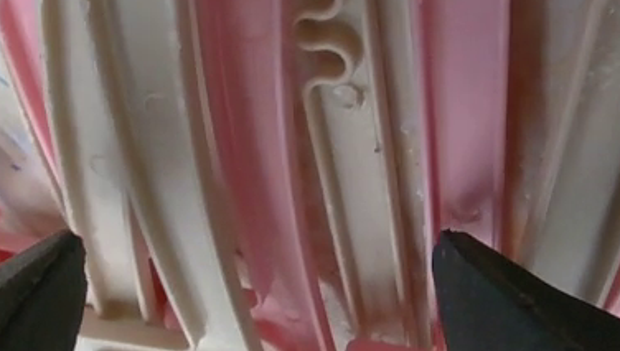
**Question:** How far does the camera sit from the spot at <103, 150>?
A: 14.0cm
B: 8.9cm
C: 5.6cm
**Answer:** A: 14.0cm

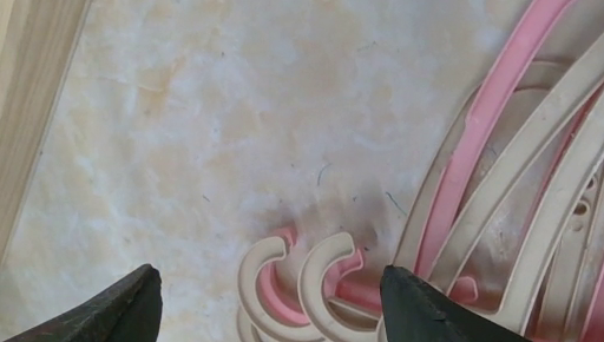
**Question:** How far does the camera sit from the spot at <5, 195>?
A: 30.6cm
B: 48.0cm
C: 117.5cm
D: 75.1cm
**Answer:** B: 48.0cm

